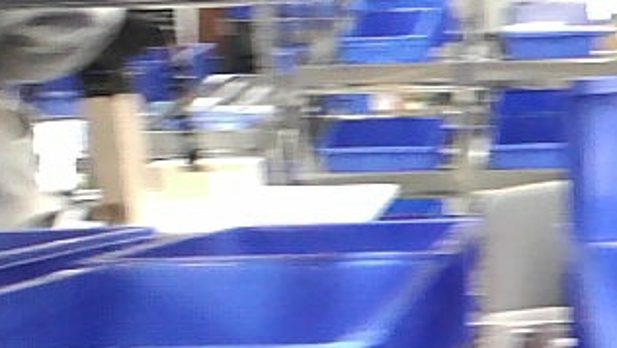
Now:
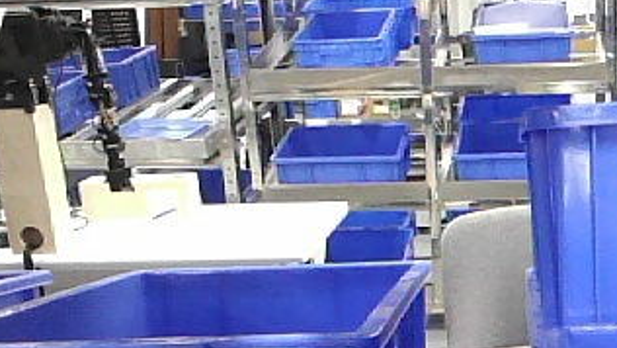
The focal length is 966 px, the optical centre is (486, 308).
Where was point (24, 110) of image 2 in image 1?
[113, 98]
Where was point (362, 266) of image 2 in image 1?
[422, 223]
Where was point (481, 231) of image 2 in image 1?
[517, 204]
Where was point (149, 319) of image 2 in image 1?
hidden
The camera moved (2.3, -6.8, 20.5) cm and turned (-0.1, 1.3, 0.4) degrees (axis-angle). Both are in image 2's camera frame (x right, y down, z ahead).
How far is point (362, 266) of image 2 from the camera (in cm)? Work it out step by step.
Same point in image 1: (422, 223)
Lens distortion: small
Without the rotation = (422, 223) rotated by (0.1, -1.3, -0.4) degrees = (399, 222)
Shift in y = 222 - 266 = -44 px
Pixels from centre = 222 - 308 = -86 px
Depth = (focal length * move down - pixels from centre * move ahead) / shift = (966 * (-6.8) - (-86) * 20.5) / (-44) = (-6568.8 - (-1763)) / (-44) = -4805.8 / (-44) = 109.2 cm
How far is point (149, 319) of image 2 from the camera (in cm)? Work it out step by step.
Same point in image 1: hidden, so can't triangulate
Depth: about 109.8 cm
